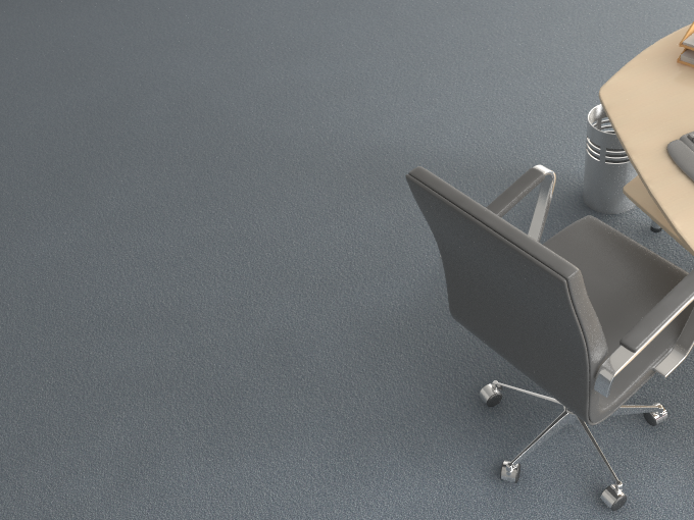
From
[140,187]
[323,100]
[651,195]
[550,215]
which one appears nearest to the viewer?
[651,195]

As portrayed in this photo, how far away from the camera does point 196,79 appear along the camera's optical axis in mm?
4530

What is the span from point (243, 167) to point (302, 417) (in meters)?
1.41

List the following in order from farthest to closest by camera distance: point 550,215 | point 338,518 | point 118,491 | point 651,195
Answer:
point 550,215, point 118,491, point 338,518, point 651,195

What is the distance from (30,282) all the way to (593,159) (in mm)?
2195

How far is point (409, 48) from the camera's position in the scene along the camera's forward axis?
14.7 ft

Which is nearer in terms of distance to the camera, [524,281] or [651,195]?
[524,281]

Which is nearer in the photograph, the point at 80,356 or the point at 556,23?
the point at 80,356

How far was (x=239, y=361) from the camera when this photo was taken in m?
3.10

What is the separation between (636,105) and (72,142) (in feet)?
8.74

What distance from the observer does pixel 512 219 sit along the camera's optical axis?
3453 millimetres

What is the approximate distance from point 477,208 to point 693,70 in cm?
123

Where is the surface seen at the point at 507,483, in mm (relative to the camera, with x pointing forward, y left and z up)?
(2615, -466, -649)

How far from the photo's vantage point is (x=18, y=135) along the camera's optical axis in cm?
435

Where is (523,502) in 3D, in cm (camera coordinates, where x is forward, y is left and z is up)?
(256, -50, -69)

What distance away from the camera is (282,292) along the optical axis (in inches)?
131

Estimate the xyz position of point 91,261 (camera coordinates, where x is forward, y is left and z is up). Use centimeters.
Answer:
(359, 101, -1)

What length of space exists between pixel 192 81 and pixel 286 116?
64 centimetres

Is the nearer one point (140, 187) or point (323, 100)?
point (140, 187)

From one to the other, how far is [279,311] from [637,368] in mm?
1416

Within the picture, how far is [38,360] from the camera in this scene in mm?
3230

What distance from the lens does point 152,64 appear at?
4.69 meters

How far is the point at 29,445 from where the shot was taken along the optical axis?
9.70 feet
